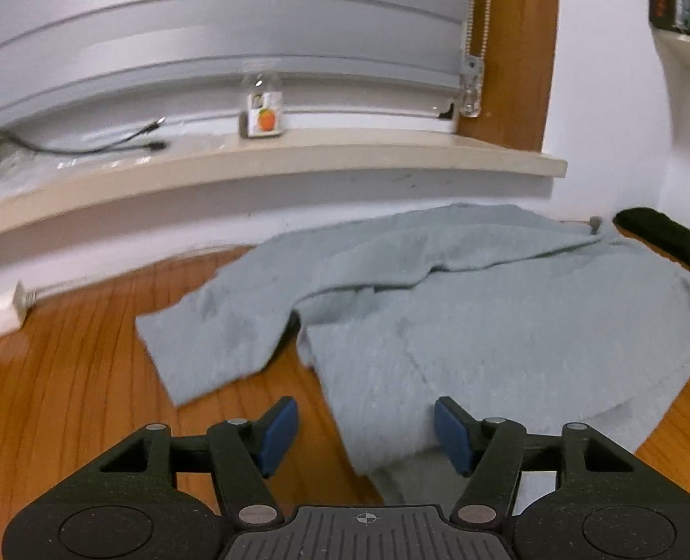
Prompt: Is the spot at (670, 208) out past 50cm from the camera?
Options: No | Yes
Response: Yes

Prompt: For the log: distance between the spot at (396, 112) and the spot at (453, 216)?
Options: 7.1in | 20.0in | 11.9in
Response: 7.1in

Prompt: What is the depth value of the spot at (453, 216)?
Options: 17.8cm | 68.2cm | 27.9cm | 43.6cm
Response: 43.6cm

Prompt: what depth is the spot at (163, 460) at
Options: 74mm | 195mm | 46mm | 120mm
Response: 74mm

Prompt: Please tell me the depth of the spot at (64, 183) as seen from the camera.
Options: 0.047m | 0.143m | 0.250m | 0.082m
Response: 0.250m

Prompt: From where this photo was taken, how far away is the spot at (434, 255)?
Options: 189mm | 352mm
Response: 352mm

